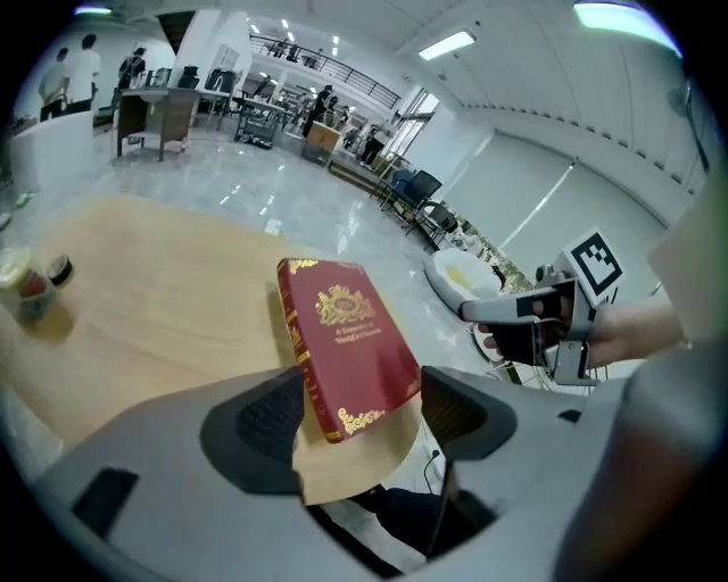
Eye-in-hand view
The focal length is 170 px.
Of the spot at x=353, y=191 and the spot at x=466, y=275, the shallower in depth is the spot at x=466, y=275.
Comparing how far the spot at x=345, y=192 and the spot at x=432, y=247 are from the camera, the farther is the spot at x=432, y=247.
Measured from the camera, the farther of the spot at x=229, y=197 and the spot at x=419, y=191 is the spot at x=419, y=191.
